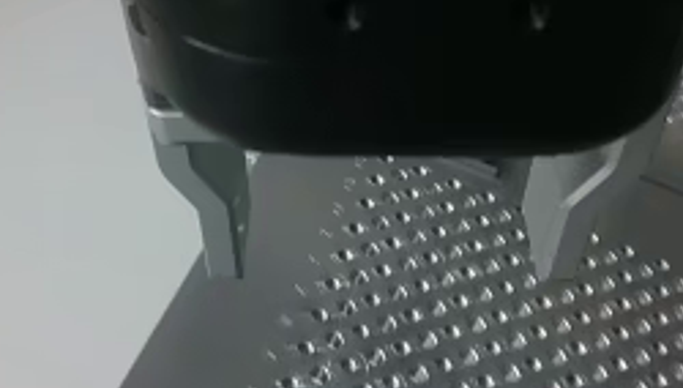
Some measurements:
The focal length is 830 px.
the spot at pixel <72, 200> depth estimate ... 389mm
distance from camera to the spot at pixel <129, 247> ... 377mm
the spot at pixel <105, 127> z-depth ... 429mm
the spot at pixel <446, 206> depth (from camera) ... 447mm
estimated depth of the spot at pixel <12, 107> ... 423mm
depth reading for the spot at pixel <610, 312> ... 420mm
